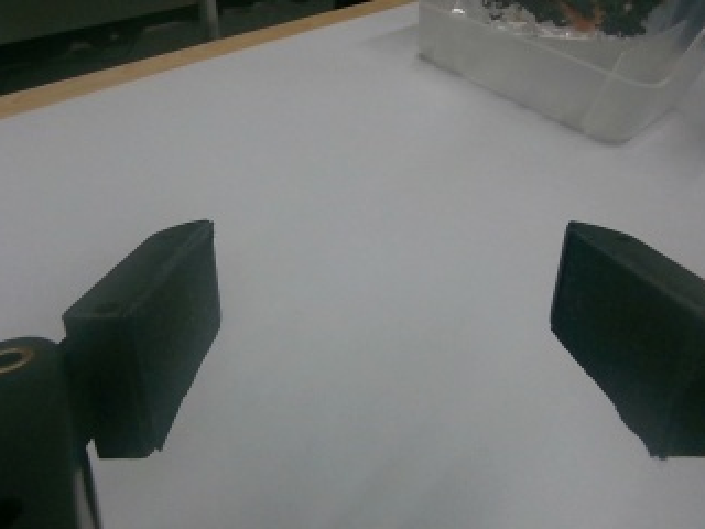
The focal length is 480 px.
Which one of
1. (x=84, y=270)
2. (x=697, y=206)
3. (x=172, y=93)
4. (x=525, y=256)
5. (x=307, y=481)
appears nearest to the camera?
(x=307, y=481)

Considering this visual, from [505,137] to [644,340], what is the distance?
1.020 ft

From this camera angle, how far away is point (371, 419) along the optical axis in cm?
19.0

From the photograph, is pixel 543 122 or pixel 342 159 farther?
pixel 543 122

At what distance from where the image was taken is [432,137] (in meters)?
0.35

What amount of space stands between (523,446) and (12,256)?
0.26 m

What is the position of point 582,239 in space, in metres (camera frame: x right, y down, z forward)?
(0.045, -0.005, 0.093)

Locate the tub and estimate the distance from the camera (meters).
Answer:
[595, 84], 0.346 meters

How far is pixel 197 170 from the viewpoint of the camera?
30.3 cm

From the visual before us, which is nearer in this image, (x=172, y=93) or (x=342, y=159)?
(x=342, y=159)

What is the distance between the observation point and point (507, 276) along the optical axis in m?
0.26

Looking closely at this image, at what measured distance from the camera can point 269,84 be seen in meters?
0.40

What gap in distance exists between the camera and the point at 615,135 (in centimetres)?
36.0

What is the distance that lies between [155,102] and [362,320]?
0.25 m

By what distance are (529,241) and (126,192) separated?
23.8 cm

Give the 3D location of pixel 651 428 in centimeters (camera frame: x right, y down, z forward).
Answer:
(5.0, 2.8, 7.9)

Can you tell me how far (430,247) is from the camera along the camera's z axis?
267 mm

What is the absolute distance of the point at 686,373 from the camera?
7.2 cm
